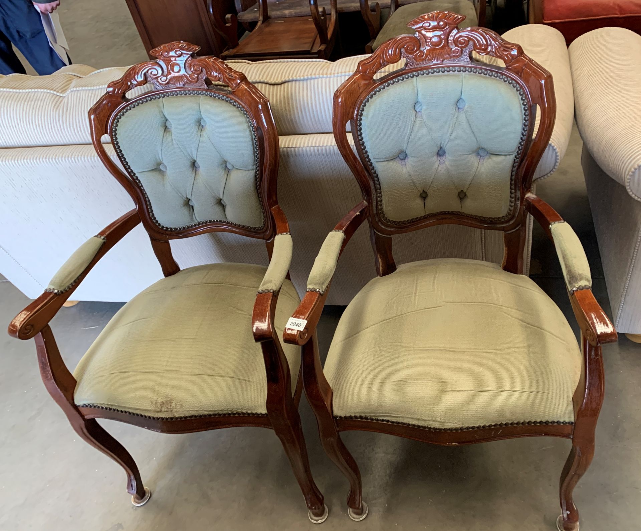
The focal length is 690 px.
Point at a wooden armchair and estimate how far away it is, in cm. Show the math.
Position in the image: (192, 308)
Edge pixels: (147, 500), (188, 45)
Apparent size = √((188 − 147)² + (500 − 45)²) = 457 px
Physical size ≈ 102.1 cm
Depth = focal length × physical size ÷ apparent size = 690 × 102.1 ÷ 457 = 154.2 cm
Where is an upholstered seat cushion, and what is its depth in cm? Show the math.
Position in the image: (453, 349)
Edge pixels: (330, 347), (580, 353)
Apparent size = √((580 − 330)² + (353 − 347)²) = 250 px
Physical size ≈ 50.3 cm
Depth = focal length × physical size ÷ apparent size = 690 × 50.3 ÷ 250 = 138.8 cm
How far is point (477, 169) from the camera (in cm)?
148.1
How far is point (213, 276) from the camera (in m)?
1.71
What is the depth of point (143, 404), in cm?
147.8
